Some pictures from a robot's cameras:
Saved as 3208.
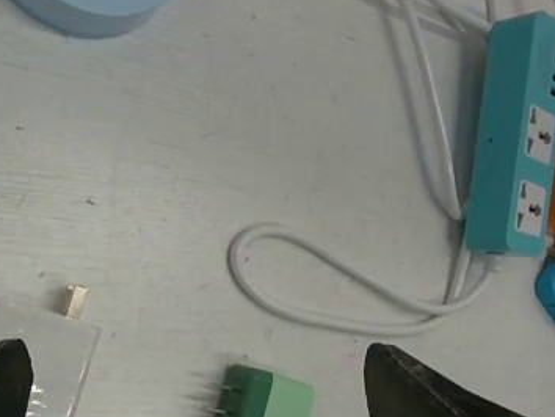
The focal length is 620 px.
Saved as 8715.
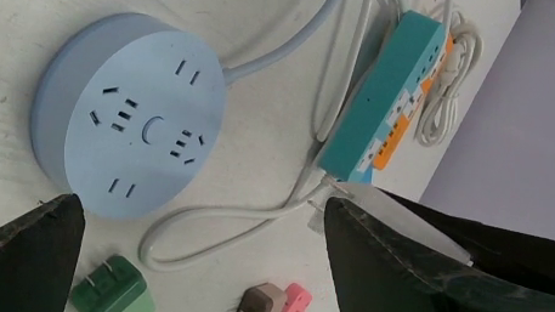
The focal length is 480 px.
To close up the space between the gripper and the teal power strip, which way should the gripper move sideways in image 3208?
right
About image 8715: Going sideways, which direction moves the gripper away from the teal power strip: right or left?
left
